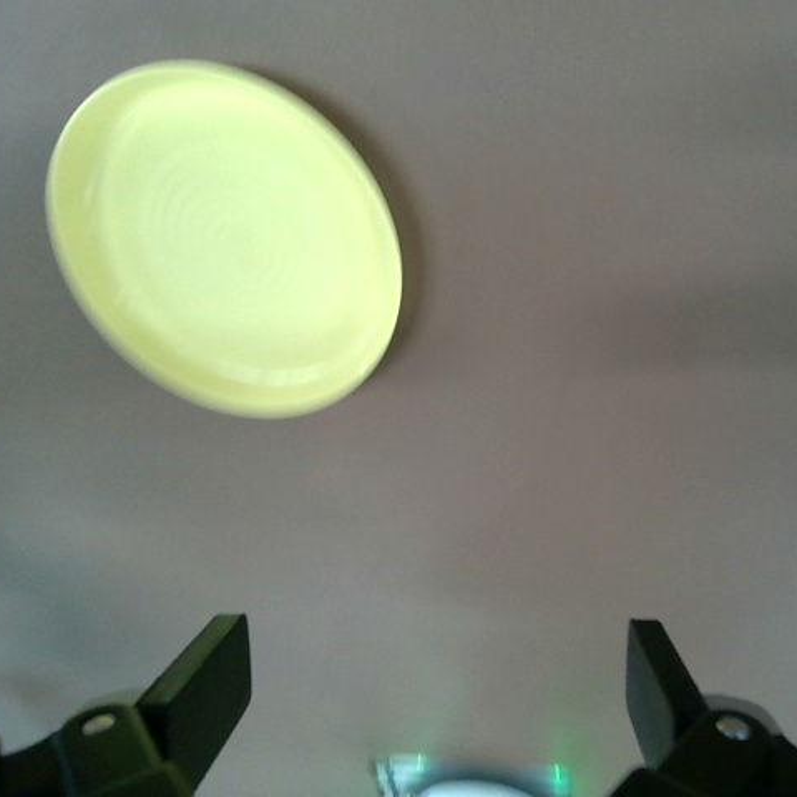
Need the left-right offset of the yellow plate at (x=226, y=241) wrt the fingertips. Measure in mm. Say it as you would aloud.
One hundred twenty-seven millimetres to the left.
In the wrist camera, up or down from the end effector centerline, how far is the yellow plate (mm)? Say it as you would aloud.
One hundred twenty-four millimetres up.
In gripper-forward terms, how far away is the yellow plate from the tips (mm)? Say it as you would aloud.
One hundred ninety-seven millimetres.
